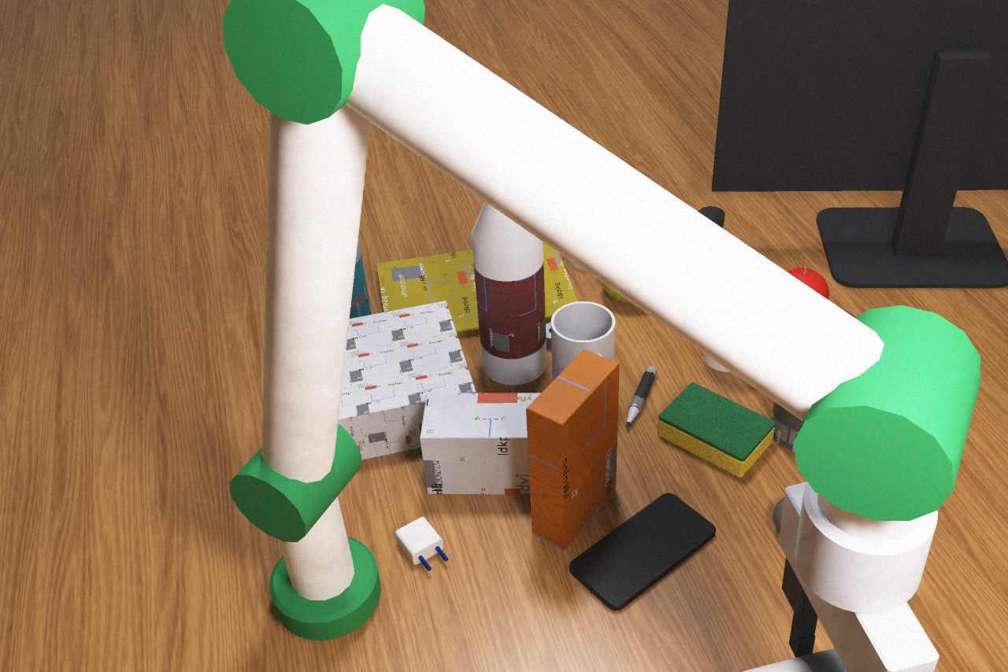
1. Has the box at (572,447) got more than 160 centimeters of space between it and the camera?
No.
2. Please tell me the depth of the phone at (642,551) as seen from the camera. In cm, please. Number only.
100.4
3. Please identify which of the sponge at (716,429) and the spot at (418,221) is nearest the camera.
sponge at (716,429)
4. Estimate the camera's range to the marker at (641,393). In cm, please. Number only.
116.2
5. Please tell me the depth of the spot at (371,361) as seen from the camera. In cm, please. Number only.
114.5
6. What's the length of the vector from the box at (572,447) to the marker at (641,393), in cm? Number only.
23.9
